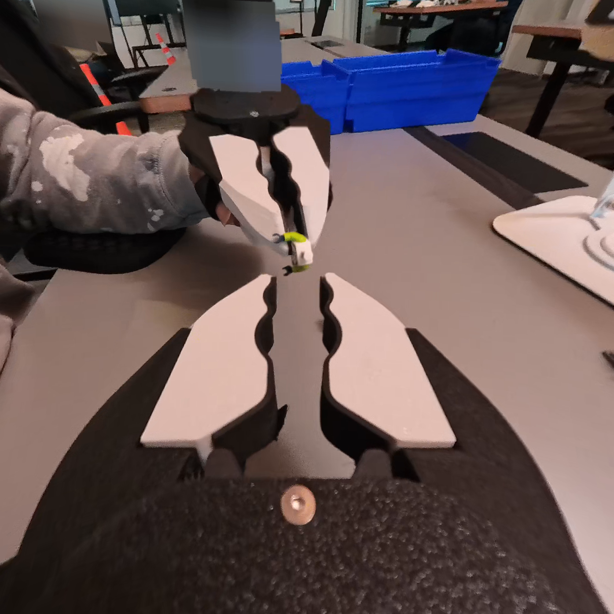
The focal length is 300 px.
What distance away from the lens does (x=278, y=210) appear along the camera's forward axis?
5.92 inches

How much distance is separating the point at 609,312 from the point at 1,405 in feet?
1.613

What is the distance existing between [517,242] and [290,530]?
37.5 centimetres

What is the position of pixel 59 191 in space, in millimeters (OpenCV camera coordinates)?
(-267, -126, 305)

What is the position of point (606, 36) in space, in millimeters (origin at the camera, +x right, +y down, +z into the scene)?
(270, -246, 266)

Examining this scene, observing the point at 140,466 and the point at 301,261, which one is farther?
the point at 301,261

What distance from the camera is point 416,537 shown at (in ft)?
0.156

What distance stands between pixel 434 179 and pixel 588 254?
0.716 ft

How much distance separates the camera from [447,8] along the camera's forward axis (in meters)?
2.378

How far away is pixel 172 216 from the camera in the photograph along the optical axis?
1.025ft

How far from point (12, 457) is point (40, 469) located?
0.080 feet

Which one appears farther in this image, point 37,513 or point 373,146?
point 373,146

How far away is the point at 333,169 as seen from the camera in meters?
0.486

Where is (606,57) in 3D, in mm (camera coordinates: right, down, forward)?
(274, -230, 270)

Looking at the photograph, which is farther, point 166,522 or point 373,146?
point 373,146

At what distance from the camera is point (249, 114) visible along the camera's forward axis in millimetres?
185

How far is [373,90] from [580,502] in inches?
25.28

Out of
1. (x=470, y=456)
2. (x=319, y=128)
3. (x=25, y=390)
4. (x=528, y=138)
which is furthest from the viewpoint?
(x=528, y=138)

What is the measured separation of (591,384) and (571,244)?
17.8 centimetres

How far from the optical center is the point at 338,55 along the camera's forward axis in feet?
3.332

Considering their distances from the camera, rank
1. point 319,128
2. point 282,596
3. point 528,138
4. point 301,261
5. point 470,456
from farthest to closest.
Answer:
point 528,138, point 319,128, point 301,261, point 470,456, point 282,596

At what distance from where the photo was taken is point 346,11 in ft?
15.744

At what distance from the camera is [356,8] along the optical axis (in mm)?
4698
